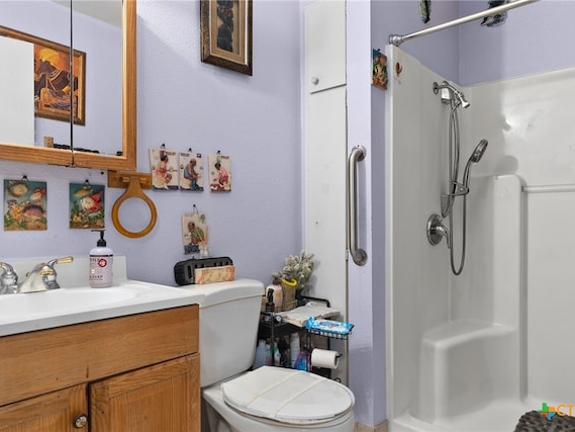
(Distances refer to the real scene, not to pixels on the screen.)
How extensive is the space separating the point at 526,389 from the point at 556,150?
1280 millimetres

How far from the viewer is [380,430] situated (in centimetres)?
181

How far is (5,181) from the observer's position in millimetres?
1326

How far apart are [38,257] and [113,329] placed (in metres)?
0.49

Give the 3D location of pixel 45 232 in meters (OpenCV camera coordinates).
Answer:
(-0.78, 0.05, 1.40)

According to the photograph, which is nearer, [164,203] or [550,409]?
[164,203]

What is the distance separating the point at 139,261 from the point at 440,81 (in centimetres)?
176

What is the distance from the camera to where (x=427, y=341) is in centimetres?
202

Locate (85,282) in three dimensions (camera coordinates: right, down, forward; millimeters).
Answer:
(-683, 226, 1455)

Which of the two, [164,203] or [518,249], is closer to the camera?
[164,203]

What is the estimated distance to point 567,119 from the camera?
214 cm

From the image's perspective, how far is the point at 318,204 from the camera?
6.95 ft

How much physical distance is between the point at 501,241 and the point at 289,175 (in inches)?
48.6

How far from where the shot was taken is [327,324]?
1.72 meters

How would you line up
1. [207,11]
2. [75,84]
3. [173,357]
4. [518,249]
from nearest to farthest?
1. [173,357]
2. [75,84]
3. [207,11]
4. [518,249]

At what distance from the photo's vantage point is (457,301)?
7.77 feet

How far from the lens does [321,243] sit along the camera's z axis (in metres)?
2.09

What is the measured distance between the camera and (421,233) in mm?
2100

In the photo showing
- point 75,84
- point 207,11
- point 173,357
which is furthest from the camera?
point 207,11

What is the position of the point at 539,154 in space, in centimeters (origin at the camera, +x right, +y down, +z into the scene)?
(135, -33, 223)

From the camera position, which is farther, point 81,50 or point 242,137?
point 242,137

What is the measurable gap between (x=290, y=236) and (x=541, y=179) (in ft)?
4.52

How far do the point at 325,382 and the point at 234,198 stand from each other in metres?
0.88
